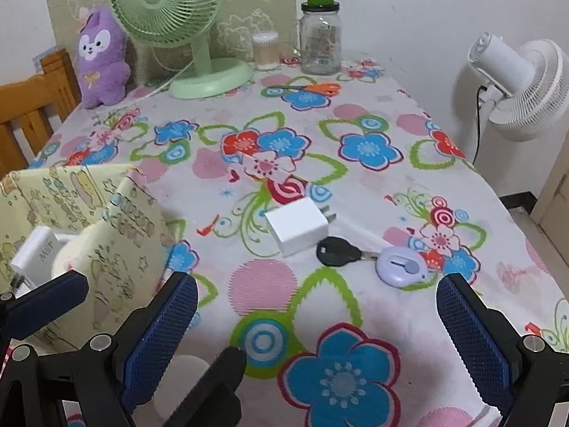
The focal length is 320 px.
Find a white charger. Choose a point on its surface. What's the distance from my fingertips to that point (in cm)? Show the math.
Where the fingertips would meet: pixel (318, 277), depth ≈ 12.9 cm
White charger: pixel (297, 225), depth ≈ 27.0 cm
Forward = object depth - fingertip depth = 27.0 - 12.9 = 14.1 cm
Right of the fingertips ≈ -1.7 cm
Down from the fingertips ≈ -0.6 cm
Straight-line distance = sqrt(forward^2 + right^2 + down^2) = sqrt(14.1^2 + (-1.7)^2 + (-0.6)^2) = 14.2 cm
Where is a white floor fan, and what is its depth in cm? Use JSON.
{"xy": [531, 81], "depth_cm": 58.4}
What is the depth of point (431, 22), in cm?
67.5
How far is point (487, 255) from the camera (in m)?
0.264
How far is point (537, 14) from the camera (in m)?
0.666
